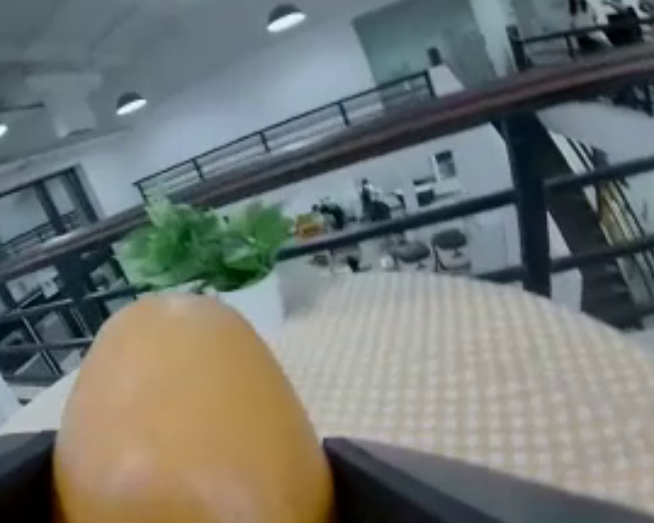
Need to know the nearer one: point (468, 59) or point (91, 122). -> point (91, 122)
What's the depth to point (300, 117)? -> approximately 20.4ft
From where the camera sits, does point (504, 195) lie nearer than point (497, 409)? True or false? -> false
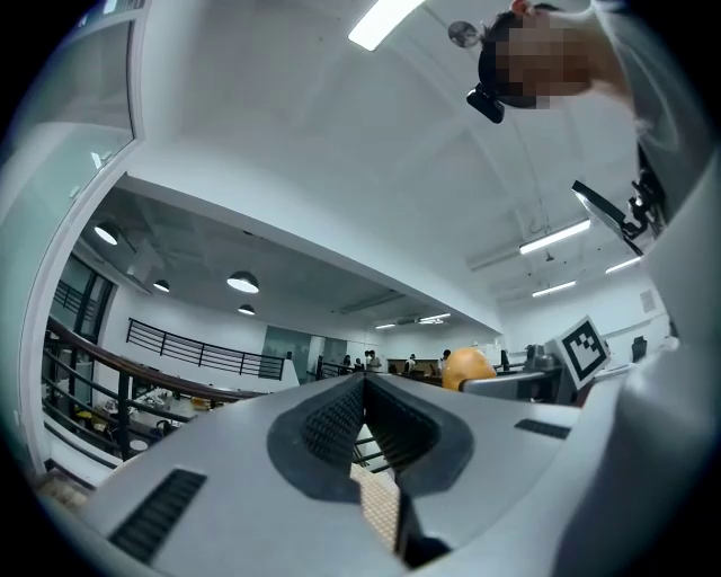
Need to know the nearer one: point (282, 221) or point (348, 316). -> point (282, 221)
What's the depth to point (448, 278)? -> approximately 9.2ft
From where the camera sits, does point (260, 370) lie nearer than point (497, 280)? True or false? -> false
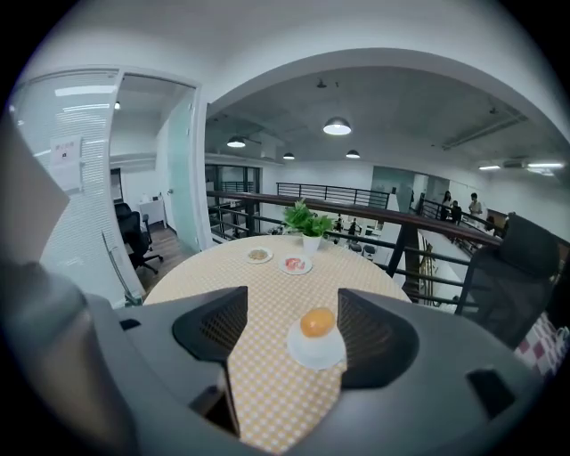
Need to know the nearer one: point (280, 246) or point (400, 289). -> point (400, 289)
What's the depth to point (246, 163)? -> approximately 18.1ft
From where the camera sits, does point (343, 168) lie nearer than point (272, 314)? True or false? -> false
